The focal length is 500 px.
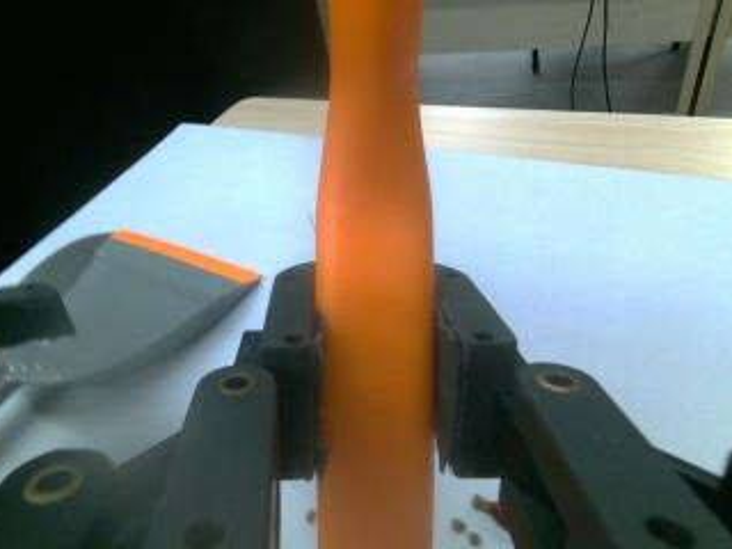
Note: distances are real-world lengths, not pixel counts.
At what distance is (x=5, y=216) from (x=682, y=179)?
113.1 cm

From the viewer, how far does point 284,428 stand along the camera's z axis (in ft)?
0.25

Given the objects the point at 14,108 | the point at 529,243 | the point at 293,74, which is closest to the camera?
the point at 529,243

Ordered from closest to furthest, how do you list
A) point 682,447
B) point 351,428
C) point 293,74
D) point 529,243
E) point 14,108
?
point 351,428 → point 682,447 → point 529,243 → point 14,108 → point 293,74

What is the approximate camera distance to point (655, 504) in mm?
50

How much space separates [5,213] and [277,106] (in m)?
0.74

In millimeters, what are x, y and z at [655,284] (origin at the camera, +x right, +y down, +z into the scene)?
(152, 5, 276)

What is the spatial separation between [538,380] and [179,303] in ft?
1.03

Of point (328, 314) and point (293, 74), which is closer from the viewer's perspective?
point (328, 314)

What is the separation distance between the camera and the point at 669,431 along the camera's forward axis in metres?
0.22

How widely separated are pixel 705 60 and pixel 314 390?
1.50 metres

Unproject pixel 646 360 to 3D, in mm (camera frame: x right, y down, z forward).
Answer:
(132, 41, 247)

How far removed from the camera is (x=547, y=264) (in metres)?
0.30

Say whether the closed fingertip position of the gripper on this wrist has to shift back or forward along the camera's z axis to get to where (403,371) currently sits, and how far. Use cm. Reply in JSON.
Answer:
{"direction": "back", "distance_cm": 2.8}

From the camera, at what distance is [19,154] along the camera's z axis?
954 mm

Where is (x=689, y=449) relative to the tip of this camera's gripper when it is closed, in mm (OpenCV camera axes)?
(134, 64, 103)

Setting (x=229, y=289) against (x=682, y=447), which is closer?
(x=682, y=447)

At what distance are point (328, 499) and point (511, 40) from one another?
150.0 cm

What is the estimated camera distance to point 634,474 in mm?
54

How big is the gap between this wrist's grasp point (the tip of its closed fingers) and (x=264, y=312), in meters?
0.22

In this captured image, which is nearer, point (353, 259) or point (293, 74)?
point (353, 259)

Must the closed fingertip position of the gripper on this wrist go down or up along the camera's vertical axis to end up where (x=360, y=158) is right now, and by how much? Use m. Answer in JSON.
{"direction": "up", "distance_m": 0.028}

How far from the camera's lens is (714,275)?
0.27 meters

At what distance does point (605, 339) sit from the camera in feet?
0.85

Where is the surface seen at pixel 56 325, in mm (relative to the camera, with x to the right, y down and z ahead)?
(-123, 20, 186)

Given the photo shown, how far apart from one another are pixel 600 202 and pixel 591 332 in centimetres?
10.4

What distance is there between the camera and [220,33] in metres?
1.22
